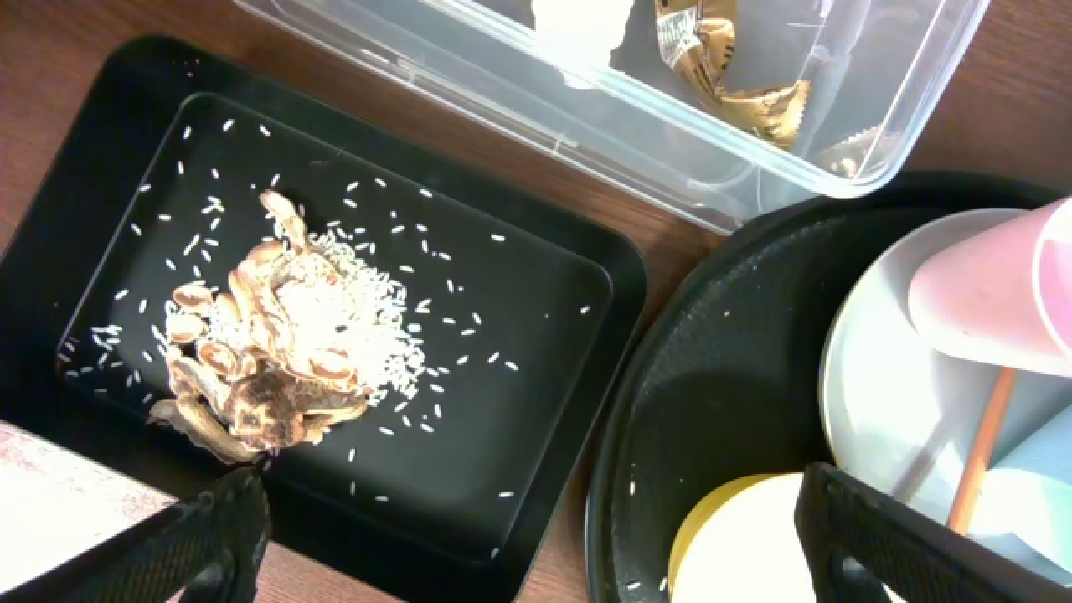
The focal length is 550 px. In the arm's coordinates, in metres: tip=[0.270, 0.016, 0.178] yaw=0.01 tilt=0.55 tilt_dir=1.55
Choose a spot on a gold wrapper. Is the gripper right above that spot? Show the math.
Gold wrapper: at (761, 114)
Going straight down, the gripper lands at: (526, 400)
Gap right in the picture ~ 0.108 m
Gap up in the picture ~ 0.139 m
Picture right, in the arm's axes = (cos(yaw), sin(yaw)) = (cos(0.01), sin(0.01)) = (1.000, 0.010)
Picture up, in the arm's axes = (-sin(yaw), cos(yaw)) = (-0.010, 1.000)
Move = gap right * picture right + gap up * picture up = 0.108 * (1.000, 0.010) + 0.139 * (-0.010, 1.000) = (0.107, 0.140) m
Goal = tip + move = (0.270, 0.016) + (0.107, 0.140) = (0.377, 0.156) m
Distance to move = sqrt(0.107**2 + 0.140**2) = 0.176 m
Lined up (within 0.02 m)? 0.176 >= 0.02, so no
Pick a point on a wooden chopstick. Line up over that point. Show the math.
Wooden chopstick: at (977, 463)
Going straight down, the gripper lands at: (526, 400)
Gap right in the picture ~ 0.237 m
Gap up in the picture ~ -0.029 m
Picture right, in the arm's axes = (cos(yaw), sin(yaw)) = (cos(0.01), sin(0.01)) = (1.000, 0.010)
Picture up, in the arm's axes = (-sin(yaw), cos(yaw)) = (-0.010, 1.000)
Move = gap right * picture right + gap up * picture up = 0.237 * (1.000, 0.010) + (-0.029) * (-0.010, 1.000) = (0.237, -0.027) m
Goal = tip + move = (0.270, 0.016) + (0.237, -0.027) = (0.507, -0.011) m
Distance to move = sqrt(0.237**2 + (-0.027)**2) = 0.239 m
Lined up before moving (within 0.02 m)? 0.239 >= 0.02, so no
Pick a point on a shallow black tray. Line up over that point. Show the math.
Shallow black tray: at (716, 424)
Going straight down, the gripper lands at: (526, 400)
Gap right in the picture ~ 0.099 m
Gap up in the picture ~ -0.011 m
Picture right, in the arm's axes = (cos(yaw), sin(yaw)) = (cos(0.01), sin(0.01)) = (1.000, 0.010)
Picture up, in the arm's axes = (-sin(yaw), cos(yaw)) = (-0.010, 1.000)
Move = gap right * picture right + gap up * picture up = 0.099 * (1.000, 0.010) + (-0.011) * (-0.010, 1.000) = (0.099, -0.010) m
Goal = tip + move = (0.270, 0.016) + (0.099, -0.010) = (0.369, 0.006) m
Distance to move = sqrt(0.099**2 + (-0.010)**2) = 0.100 m
Lined up before moving (within 0.02 m)? 0.100 >= 0.02, so no
